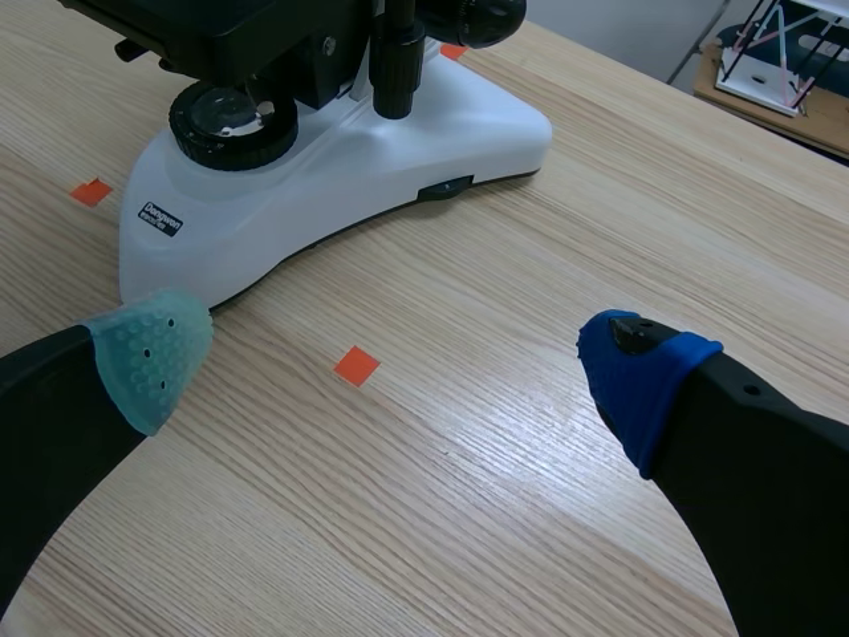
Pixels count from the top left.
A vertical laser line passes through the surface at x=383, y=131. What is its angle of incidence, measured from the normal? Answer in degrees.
25
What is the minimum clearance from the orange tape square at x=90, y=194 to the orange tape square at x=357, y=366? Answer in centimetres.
20
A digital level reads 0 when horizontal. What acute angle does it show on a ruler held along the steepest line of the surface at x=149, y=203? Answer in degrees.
18
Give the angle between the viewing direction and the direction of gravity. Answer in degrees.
29
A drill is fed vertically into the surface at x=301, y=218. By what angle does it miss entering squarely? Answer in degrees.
87
